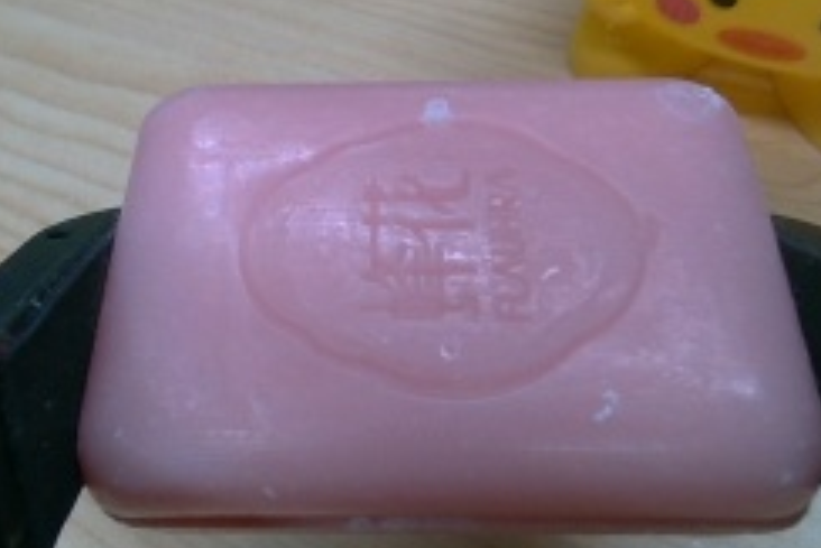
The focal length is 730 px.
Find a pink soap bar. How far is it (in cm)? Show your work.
Pixel: (449, 327)
Opposite edges: (105, 305), (792, 305)
Size in pixels = 792 - 105 = 687 px
True size ~ 7.2 cm
Depth = focal length * true size / size in pixels = 730 * 7.2 / 687 = 7.7 cm
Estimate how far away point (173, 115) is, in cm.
8.8
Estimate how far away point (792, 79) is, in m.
0.18
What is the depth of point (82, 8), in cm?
23.8
